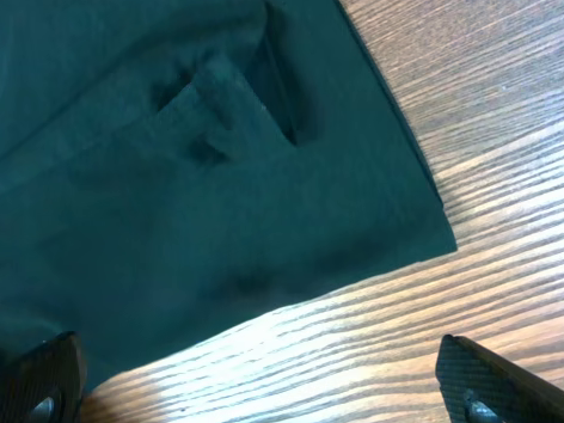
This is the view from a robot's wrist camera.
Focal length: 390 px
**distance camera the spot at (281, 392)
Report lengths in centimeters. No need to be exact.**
approximately 27 centimeters

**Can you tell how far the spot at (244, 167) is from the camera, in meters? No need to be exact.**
approximately 0.22 meters

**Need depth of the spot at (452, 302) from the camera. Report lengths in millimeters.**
approximately 227 millimeters

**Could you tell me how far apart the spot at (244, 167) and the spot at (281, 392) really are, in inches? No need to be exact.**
approximately 6 inches

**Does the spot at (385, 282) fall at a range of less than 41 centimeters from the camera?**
yes

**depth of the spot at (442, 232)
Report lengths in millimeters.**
approximately 212 millimeters

